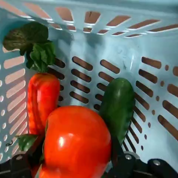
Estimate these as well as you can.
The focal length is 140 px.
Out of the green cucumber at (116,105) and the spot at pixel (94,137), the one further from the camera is the green cucumber at (116,105).
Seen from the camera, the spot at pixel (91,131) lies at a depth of 11.7cm.
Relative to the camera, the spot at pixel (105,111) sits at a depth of 20.2cm.
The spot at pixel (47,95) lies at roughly 18.2cm from the camera.
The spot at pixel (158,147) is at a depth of 14.8cm.
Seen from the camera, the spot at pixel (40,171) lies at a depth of 11.9cm.
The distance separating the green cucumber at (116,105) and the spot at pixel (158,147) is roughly 6.9cm.
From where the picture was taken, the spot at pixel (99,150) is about 11.6cm away.
